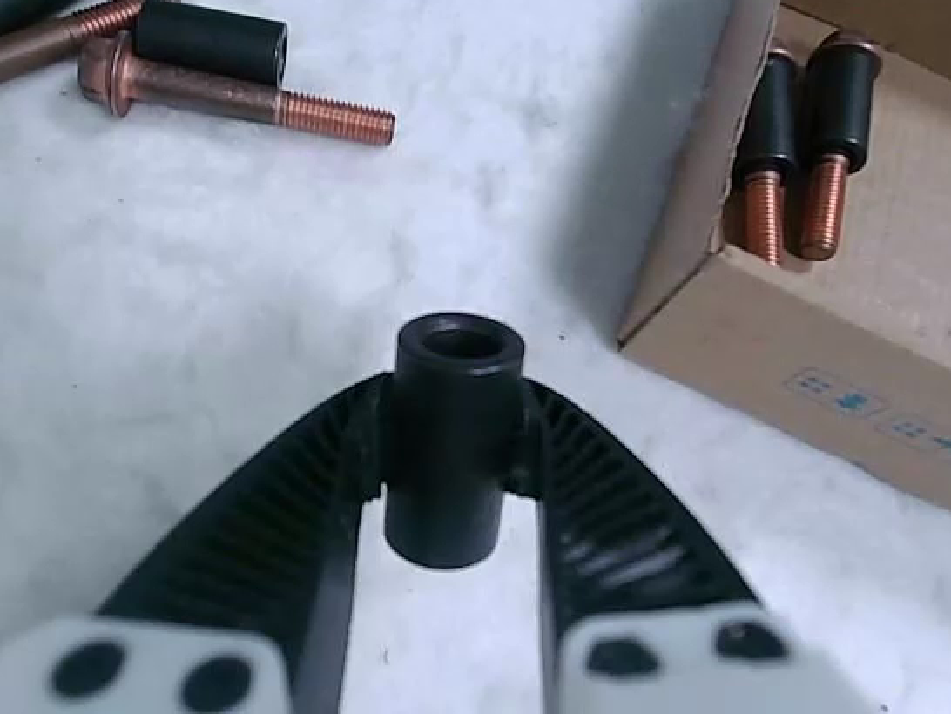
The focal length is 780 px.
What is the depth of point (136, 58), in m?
0.186
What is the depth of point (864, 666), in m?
0.165
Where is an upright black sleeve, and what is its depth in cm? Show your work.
Location: (458, 455)
Opposite edges: (440, 567), (467, 315)
Size in pixels = √((467 − 440)² + (567 − 315)²) = 253 px
True size ≈ 4.1 cm
Depth = focal length × true size ÷ size in pixels = 780 × 4.1 ÷ 253 = 12.6 cm
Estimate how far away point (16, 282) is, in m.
0.171
